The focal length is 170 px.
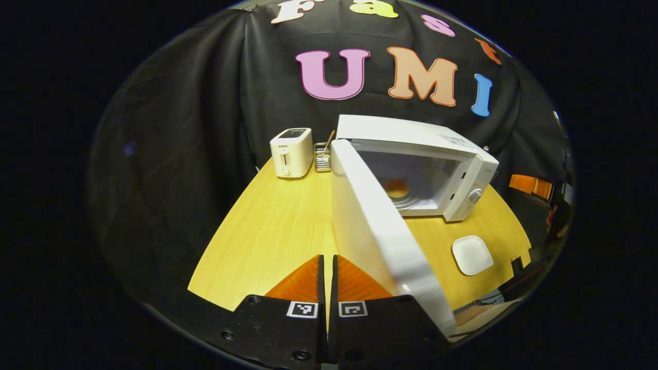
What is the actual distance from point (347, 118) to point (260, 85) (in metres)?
0.51

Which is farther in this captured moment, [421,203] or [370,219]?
[421,203]

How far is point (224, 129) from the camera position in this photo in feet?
1.91

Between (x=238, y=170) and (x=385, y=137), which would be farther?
(x=238, y=170)

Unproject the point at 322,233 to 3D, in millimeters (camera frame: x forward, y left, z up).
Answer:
(396, 16, -129)

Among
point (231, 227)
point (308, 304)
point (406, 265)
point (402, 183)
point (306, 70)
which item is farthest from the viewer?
point (306, 70)

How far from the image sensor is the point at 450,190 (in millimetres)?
348

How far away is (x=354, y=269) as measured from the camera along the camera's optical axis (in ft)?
0.37

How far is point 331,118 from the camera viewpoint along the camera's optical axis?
704 millimetres

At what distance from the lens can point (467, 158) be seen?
27.4 centimetres

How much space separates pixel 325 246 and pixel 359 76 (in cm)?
71.4

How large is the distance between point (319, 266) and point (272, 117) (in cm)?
78.8

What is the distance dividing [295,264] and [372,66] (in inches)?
31.87

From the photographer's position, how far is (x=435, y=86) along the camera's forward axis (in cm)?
46.3

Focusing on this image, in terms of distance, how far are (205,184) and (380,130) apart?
23.46 inches

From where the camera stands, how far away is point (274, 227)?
0.41m

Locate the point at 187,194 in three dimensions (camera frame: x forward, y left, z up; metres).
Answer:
(0.395, 0.470, -0.024)

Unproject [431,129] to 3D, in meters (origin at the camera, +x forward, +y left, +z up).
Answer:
(0.377, -0.295, 0.191)

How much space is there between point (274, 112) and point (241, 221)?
58.6 cm

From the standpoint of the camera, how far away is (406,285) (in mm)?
80

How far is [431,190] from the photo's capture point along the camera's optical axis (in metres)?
0.43

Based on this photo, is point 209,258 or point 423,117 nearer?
point 209,258

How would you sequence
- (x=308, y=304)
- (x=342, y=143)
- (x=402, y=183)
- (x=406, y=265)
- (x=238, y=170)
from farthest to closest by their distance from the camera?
(x=238, y=170) > (x=402, y=183) > (x=342, y=143) > (x=406, y=265) > (x=308, y=304)
